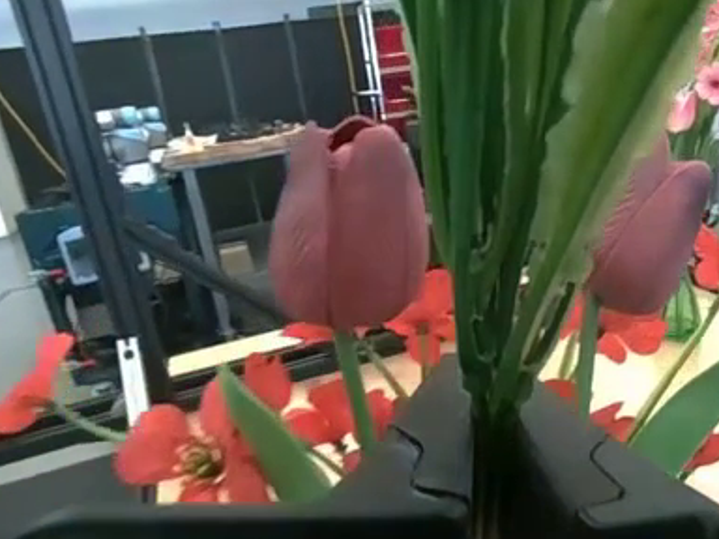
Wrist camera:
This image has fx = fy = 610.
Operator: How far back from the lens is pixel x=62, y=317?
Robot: around 104 in
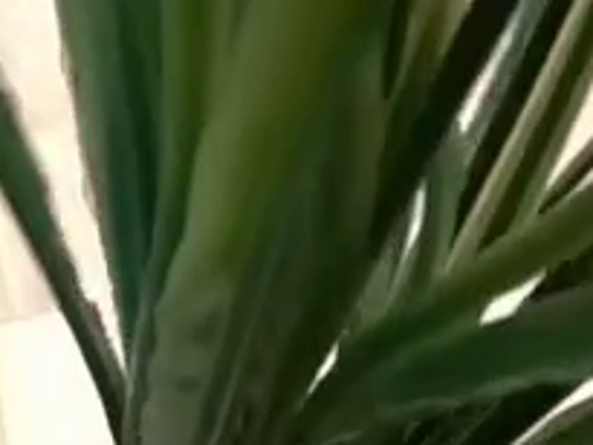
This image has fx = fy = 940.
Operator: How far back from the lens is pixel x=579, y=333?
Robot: around 3 in
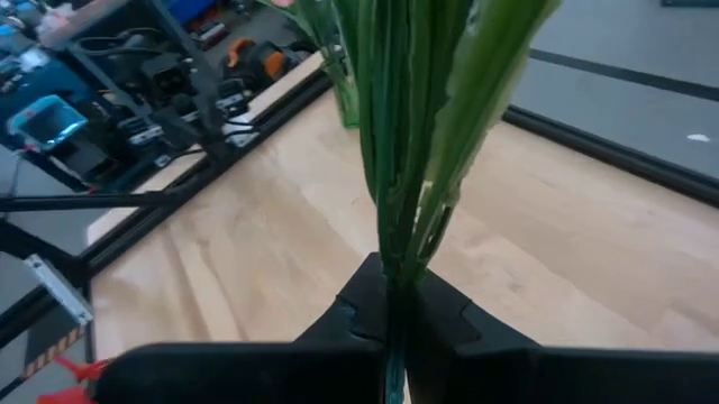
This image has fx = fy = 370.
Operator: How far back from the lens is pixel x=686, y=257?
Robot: around 14 in
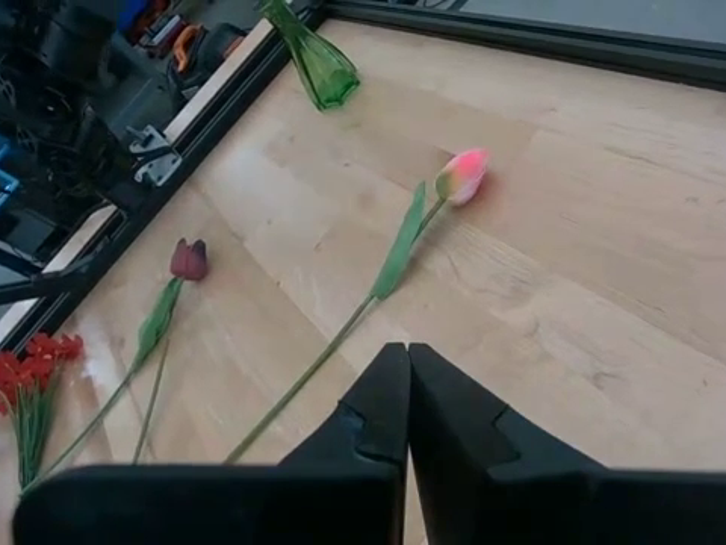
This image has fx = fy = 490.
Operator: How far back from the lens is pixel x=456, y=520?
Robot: around 3 in
